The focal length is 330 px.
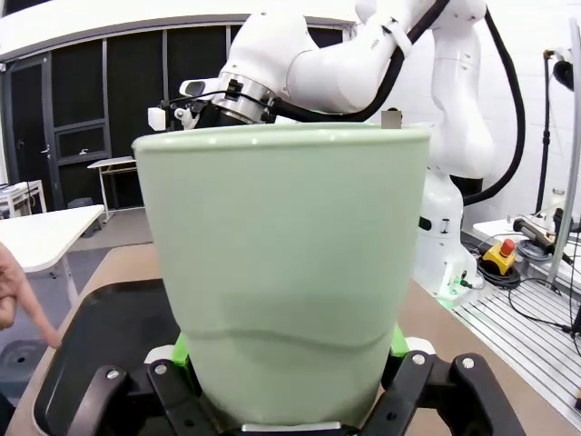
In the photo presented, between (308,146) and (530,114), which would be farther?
(530,114)

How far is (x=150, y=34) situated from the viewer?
3.832 metres

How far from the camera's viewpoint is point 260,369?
0.260ft

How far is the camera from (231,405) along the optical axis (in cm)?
9.0

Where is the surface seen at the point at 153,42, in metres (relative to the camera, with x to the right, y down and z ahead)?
(-1.924, -2.578, 3.887)

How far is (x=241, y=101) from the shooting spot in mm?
405

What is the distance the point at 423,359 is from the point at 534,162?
9.222 ft

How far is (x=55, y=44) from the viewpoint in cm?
338.4

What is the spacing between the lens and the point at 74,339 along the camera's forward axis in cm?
38.2

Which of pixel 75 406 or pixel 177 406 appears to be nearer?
pixel 177 406

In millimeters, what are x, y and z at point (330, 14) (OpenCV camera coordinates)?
(582, -2944, 3957)

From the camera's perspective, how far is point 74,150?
13.114ft

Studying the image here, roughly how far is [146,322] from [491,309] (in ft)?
2.414

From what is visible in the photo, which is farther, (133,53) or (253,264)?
(133,53)

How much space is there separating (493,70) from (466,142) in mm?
2529

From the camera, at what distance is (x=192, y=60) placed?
162.06 inches

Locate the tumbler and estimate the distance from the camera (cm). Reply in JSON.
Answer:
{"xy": [282, 273], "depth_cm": 6.7}

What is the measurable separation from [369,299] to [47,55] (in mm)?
5512
